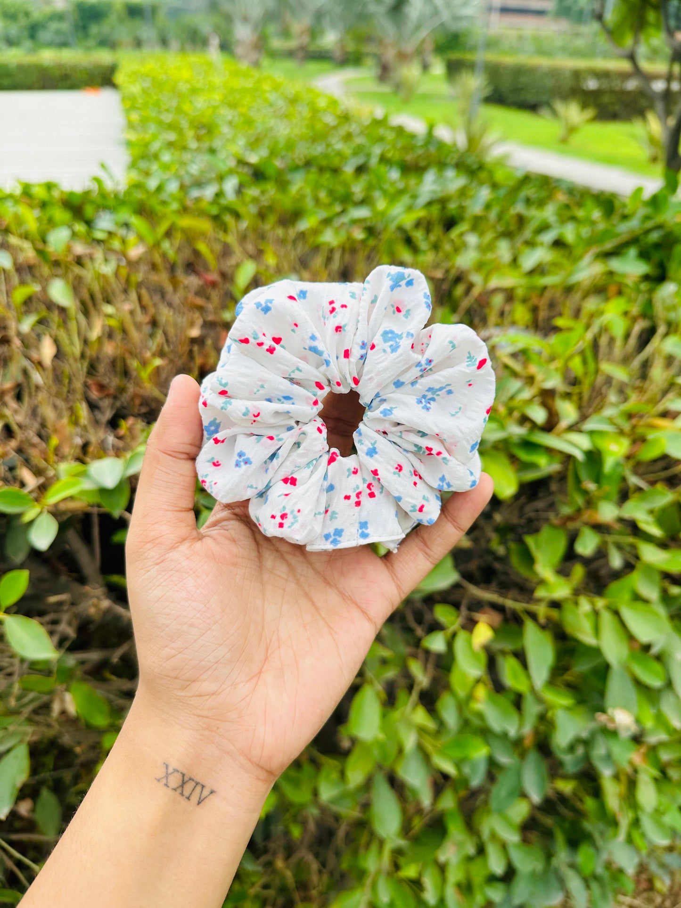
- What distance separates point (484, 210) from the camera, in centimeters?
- 40 centimeters
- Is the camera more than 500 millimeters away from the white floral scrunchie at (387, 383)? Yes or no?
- no
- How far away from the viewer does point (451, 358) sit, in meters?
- 0.27 meters
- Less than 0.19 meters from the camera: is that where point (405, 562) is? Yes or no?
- no
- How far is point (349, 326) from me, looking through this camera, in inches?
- 11 inches
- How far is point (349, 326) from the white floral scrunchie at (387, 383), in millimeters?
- 24 millimeters
